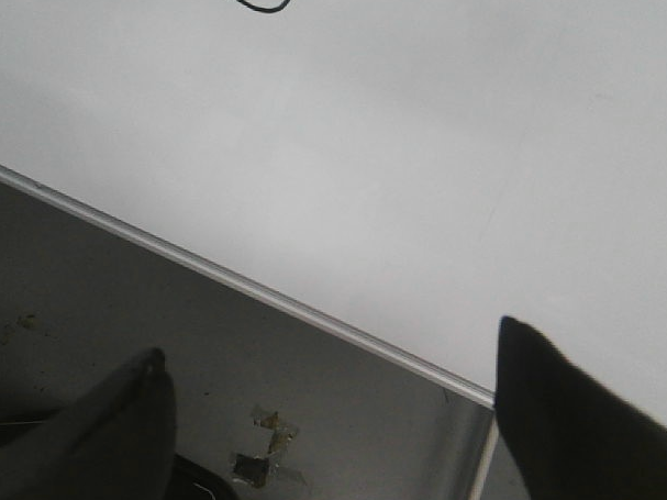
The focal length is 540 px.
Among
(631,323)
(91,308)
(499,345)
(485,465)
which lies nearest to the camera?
(499,345)

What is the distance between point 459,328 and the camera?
42.6 cm

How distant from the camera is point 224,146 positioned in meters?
0.398

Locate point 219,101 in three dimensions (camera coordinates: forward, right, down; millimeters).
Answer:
(378, -80, -104)

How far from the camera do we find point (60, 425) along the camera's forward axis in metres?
0.083

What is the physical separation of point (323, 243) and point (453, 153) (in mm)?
126

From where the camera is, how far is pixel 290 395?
3.734 feet

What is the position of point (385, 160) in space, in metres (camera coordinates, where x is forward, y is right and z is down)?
(0.364, 0.035, -0.060)

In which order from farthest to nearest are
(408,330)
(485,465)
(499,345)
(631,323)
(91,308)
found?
(91,308) → (485,465) → (408,330) → (631,323) → (499,345)

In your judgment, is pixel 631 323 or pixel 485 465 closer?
pixel 631 323

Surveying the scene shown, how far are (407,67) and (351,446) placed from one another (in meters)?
0.942

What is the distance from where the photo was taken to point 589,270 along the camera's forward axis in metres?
0.363

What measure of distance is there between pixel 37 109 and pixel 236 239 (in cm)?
18.8

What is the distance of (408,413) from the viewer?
3.772 feet

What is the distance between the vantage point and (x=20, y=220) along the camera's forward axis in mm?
1199

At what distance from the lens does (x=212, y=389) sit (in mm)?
1129

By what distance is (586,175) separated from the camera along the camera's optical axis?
328 millimetres

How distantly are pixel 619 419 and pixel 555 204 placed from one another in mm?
286

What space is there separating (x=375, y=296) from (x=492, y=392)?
13.6 cm

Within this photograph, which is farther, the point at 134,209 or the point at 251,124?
the point at 134,209

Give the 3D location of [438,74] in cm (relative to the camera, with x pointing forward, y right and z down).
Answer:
(32.1, 6.3, -10.5)

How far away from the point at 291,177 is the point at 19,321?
0.999 m

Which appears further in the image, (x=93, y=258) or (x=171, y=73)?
(x=93, y=258)
